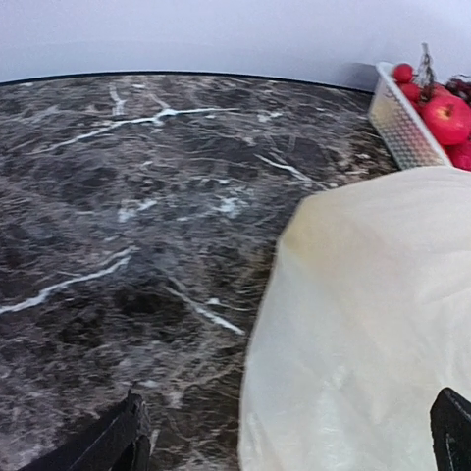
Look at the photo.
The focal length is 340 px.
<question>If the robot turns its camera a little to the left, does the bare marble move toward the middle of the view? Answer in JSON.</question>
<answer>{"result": "yes"}</answer>
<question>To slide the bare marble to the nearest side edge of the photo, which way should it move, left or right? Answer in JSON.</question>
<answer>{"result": "left"}</answer>
